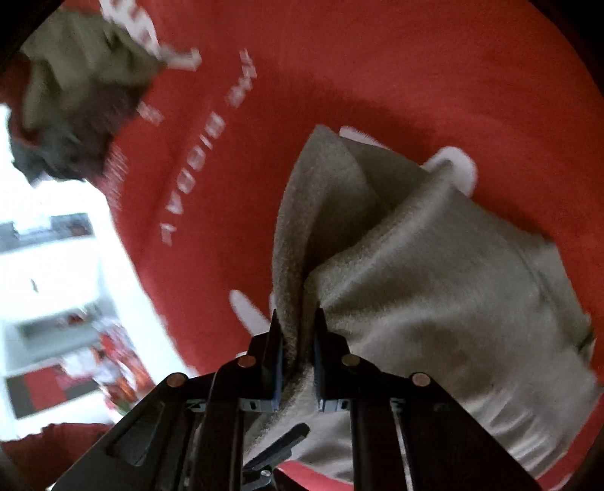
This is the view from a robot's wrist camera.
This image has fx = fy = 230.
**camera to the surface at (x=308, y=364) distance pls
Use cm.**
10 centimeters

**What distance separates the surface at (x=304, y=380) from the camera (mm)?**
102 millimeters

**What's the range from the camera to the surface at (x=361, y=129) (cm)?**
16 centimeters

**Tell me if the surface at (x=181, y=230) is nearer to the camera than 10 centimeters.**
no

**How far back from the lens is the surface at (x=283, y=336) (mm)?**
106 millimeters

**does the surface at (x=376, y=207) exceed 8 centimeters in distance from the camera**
yes

